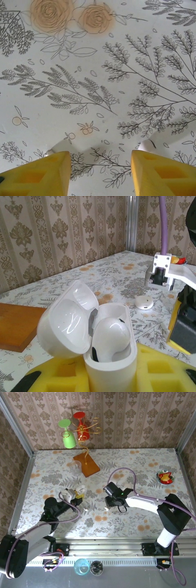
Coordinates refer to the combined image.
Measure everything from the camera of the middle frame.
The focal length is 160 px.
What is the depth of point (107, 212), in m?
0.733
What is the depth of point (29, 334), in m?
0.320
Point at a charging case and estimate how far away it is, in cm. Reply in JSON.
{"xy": [109, 370], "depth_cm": 5.3}
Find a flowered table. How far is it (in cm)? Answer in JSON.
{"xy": [101, 277], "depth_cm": 58.9}
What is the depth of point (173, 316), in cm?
26.9
